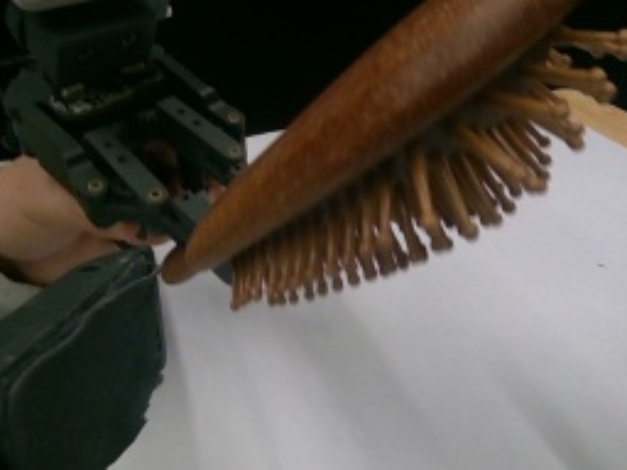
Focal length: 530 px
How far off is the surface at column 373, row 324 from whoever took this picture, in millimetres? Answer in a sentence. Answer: The surface at column 373, row 324 appears at a camera distance of 318 millimetres.
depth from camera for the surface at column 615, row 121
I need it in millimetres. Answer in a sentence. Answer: In camera coordinates, the surface at column 615, row 121 has a depth of 543 millimetres.
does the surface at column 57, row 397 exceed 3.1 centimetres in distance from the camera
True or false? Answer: true
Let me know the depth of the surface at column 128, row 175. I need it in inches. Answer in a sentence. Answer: The surface at column 128, row 175 has a depth from the camera of 8 inches.
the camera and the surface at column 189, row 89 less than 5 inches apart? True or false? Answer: false
